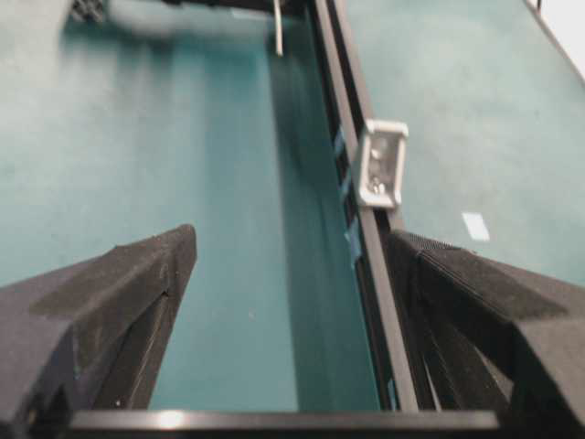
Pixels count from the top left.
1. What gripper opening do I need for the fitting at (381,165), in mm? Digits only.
22
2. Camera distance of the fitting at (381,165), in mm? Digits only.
268
